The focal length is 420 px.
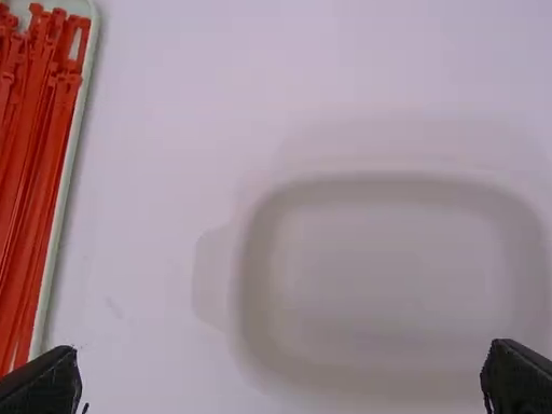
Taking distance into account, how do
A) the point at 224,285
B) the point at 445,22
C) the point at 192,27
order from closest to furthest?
1. the point at 224,285
2. the point at 445,22
3. the point at 192,27

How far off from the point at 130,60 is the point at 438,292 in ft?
0.955

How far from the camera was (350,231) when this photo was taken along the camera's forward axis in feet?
0.955

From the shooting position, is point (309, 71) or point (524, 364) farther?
point (309, 71)

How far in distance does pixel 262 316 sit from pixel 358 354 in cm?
6.9

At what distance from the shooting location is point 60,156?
0.328 metres

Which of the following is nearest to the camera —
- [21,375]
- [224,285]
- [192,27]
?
[21,375]

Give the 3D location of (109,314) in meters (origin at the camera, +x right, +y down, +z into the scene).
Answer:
(-0.122, 0.078, 0.308)

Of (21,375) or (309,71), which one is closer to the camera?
(21,375)

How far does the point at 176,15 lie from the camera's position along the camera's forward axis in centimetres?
34.4

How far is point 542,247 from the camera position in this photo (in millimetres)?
250

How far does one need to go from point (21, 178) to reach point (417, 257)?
0.303 m

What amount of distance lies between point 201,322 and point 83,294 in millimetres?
93

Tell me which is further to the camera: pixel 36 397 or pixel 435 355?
pixel 435 355

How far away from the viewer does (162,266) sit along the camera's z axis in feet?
1.013

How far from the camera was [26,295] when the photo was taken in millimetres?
315

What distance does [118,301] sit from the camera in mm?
309

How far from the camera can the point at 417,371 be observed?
269 mm

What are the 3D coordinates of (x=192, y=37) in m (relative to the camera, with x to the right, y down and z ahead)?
(-0.066, -0.135, 0.338)

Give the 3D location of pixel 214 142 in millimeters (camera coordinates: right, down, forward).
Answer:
(-46, -48, 320)

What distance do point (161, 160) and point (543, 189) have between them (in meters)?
0.272

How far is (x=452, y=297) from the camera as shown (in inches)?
10.78

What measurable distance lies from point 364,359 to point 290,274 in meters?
0.074
